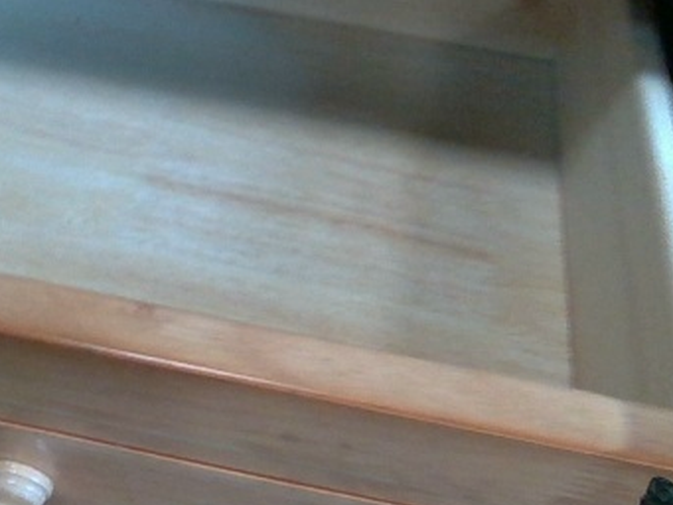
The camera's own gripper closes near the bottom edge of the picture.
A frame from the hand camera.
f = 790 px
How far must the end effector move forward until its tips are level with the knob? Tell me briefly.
Around 7.3cm forward.
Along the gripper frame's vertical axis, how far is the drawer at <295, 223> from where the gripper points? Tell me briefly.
You'd move 5.4cm down.
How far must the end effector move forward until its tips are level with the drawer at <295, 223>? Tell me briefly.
Around 21.7cm forward.
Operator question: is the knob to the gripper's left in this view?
yep
